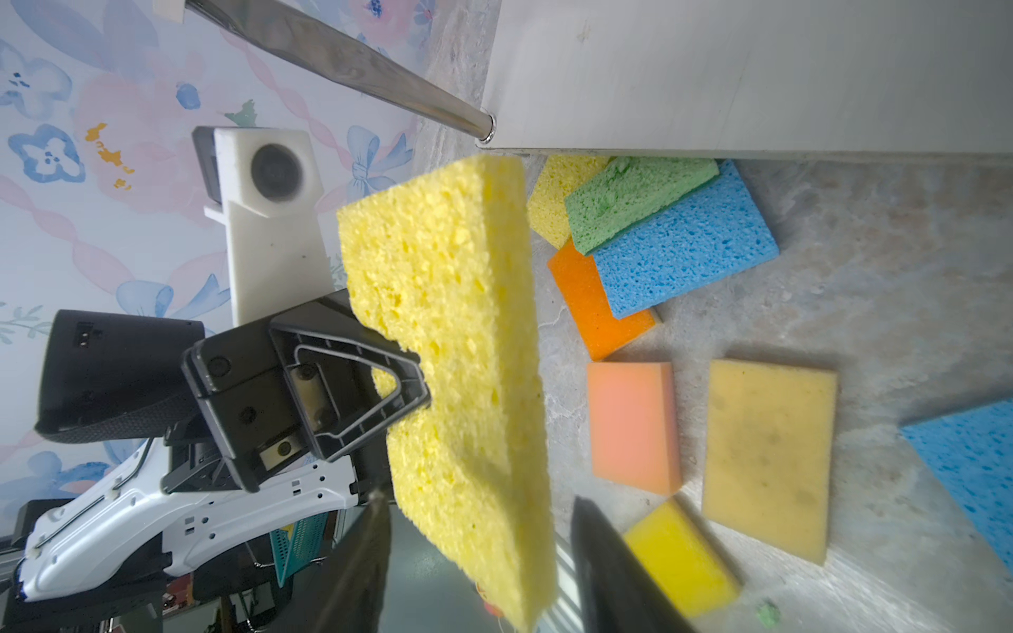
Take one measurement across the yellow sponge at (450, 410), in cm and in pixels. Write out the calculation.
Real size ≈ 11.8 cm
Edge pixels: (428, 174), (466, 573)
Size in the image = sqrt((466 - 428)^2 + (573 - 174)^2) = 401 px
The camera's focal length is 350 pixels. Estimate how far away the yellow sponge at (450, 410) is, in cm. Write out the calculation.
Distance from the camera = focal length * real size / size in the image = 350 * 11.8 / 401 = 10.3 cm
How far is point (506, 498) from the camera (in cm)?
9.6
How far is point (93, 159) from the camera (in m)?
0.45
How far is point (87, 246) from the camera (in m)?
0.47
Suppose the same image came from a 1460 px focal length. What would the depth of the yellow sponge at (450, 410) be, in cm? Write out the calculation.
Distance from the camera = focal length * real size / size in the image = 1460 * 11.8 / 401 = 43.0 cm
